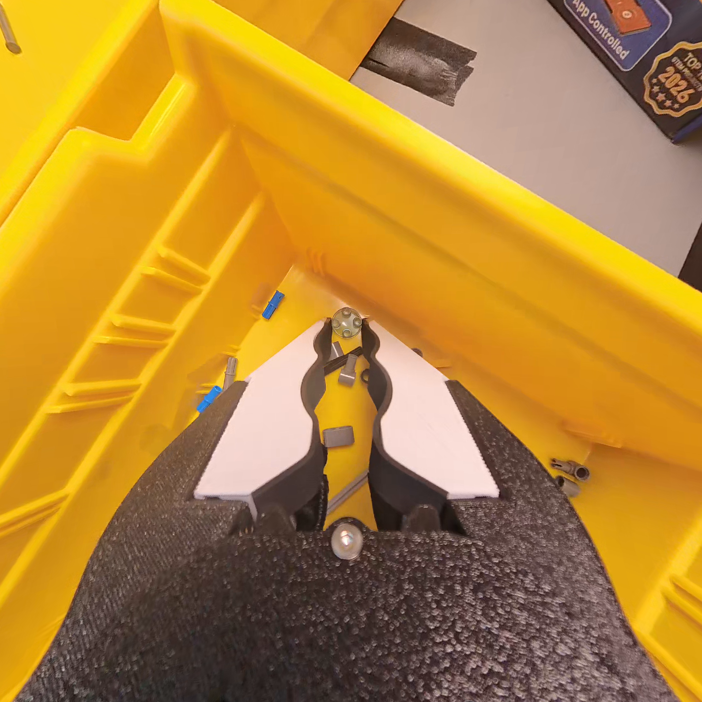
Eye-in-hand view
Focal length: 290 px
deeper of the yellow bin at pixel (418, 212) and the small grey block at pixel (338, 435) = small grey block
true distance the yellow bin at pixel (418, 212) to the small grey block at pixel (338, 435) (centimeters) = 10.8
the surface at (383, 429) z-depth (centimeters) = 7.8
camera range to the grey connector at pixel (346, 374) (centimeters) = 14.7
